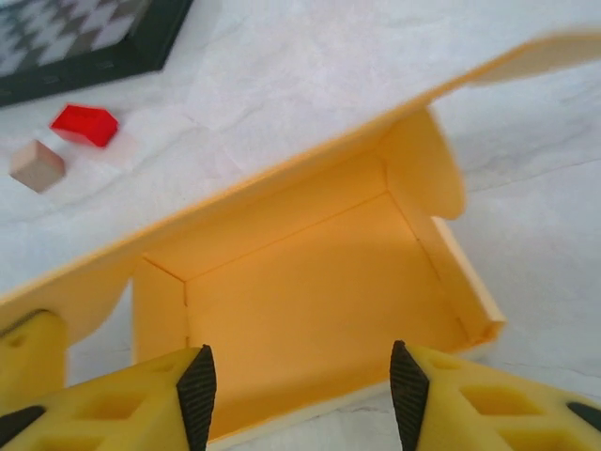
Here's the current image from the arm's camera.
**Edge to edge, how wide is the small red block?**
Approximately 0.035 m.

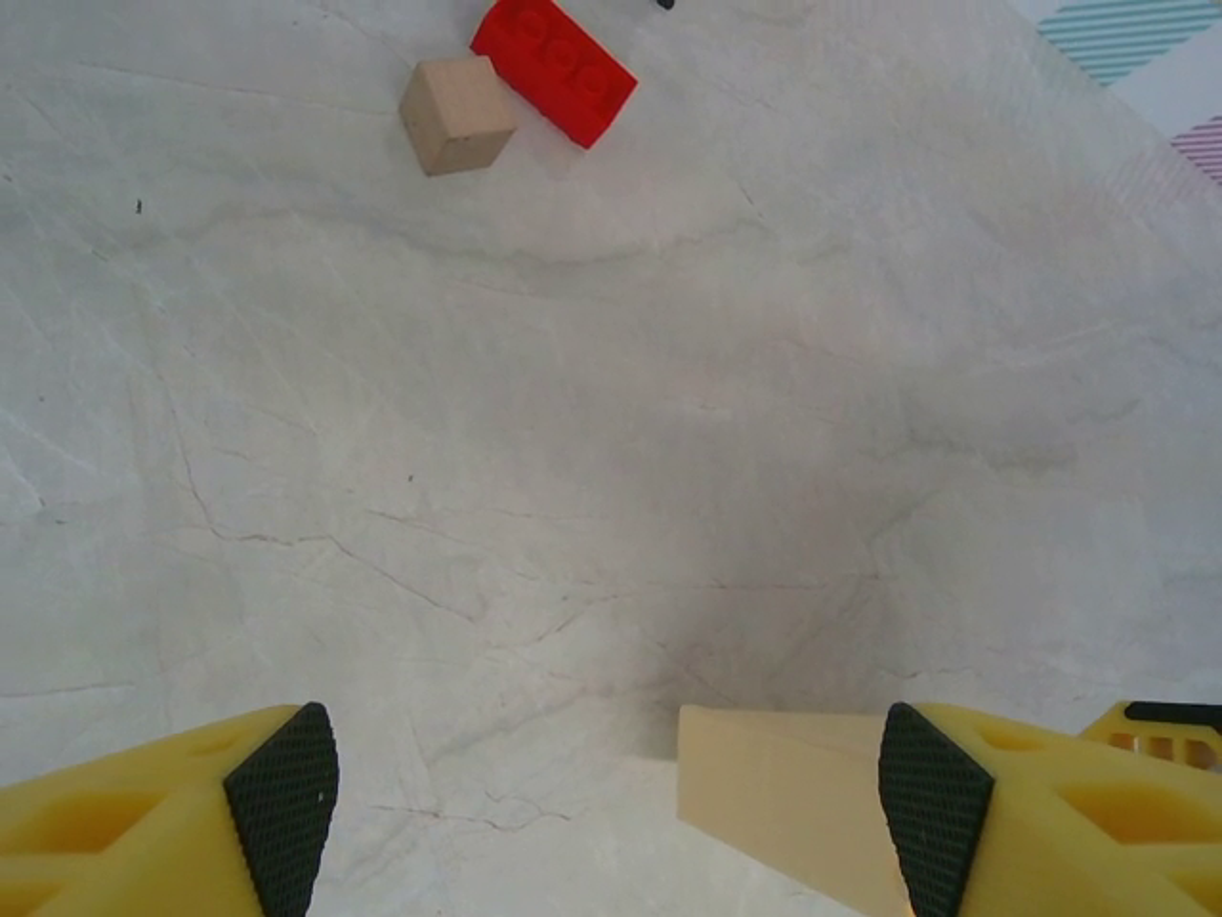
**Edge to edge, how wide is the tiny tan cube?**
Approximately 0.039 m.

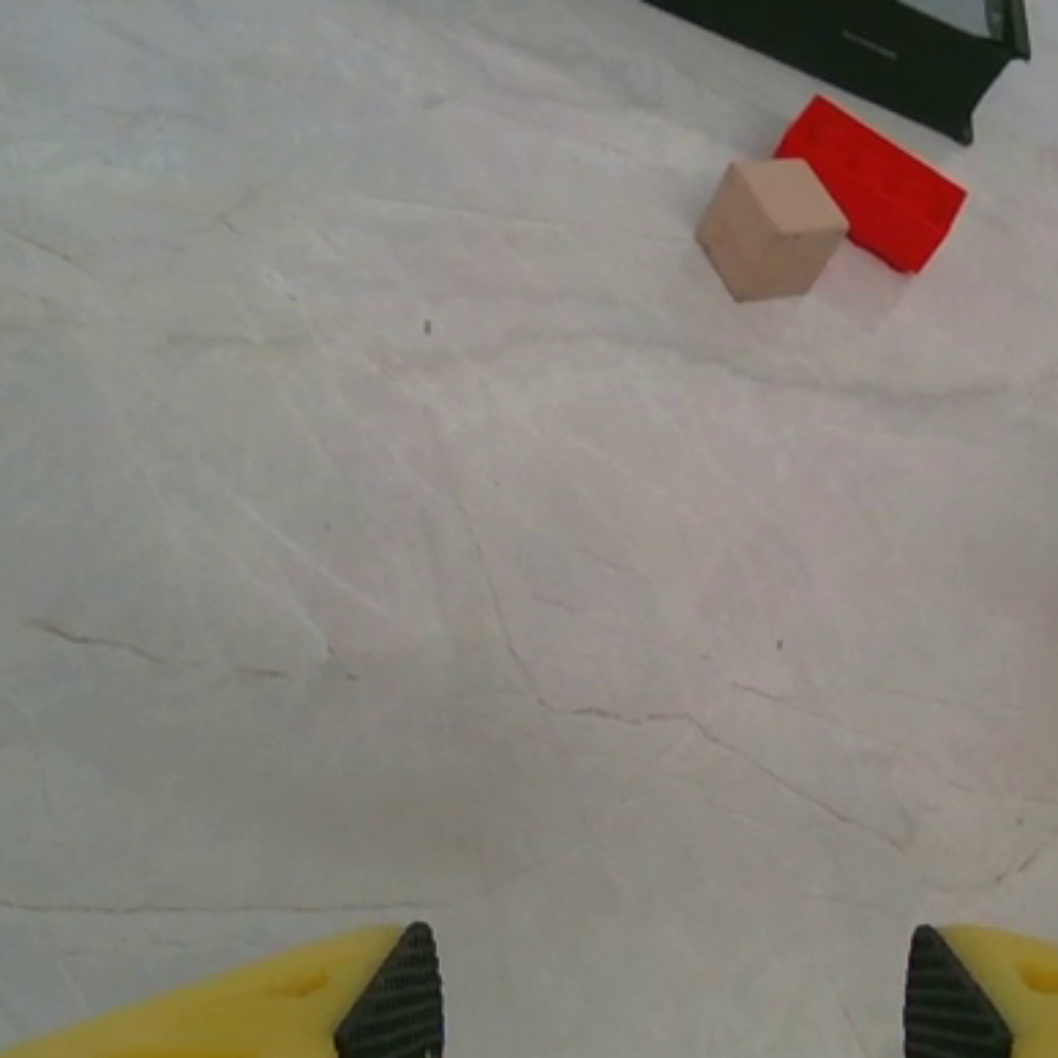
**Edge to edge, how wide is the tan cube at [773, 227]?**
Approximately 0.040 m.

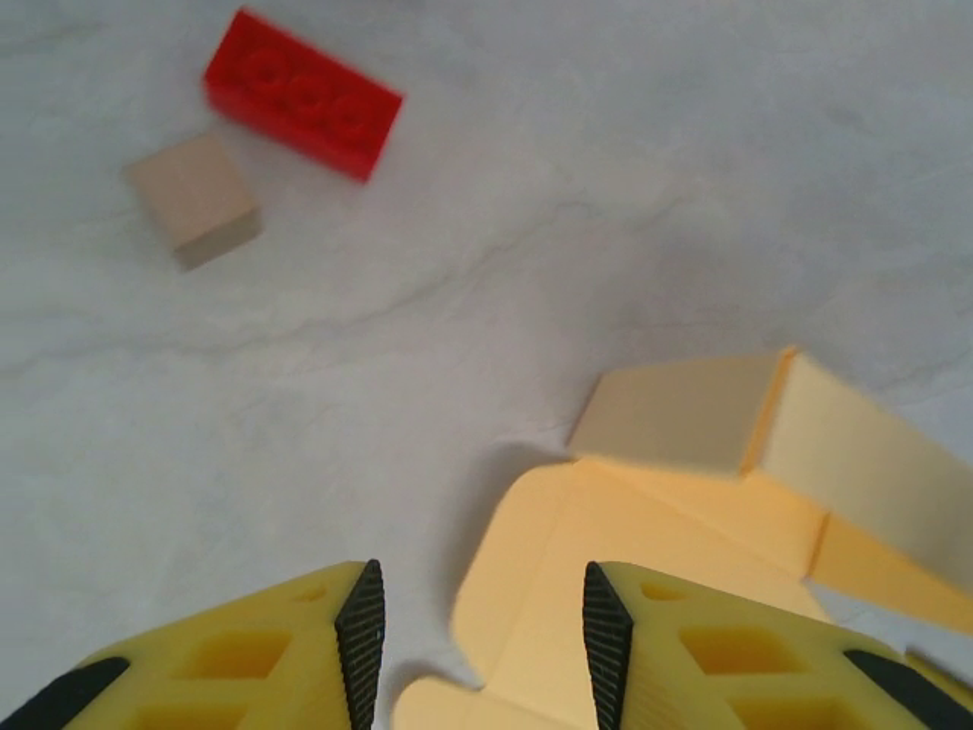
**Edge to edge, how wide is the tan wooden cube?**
Approximately 0.030 m.

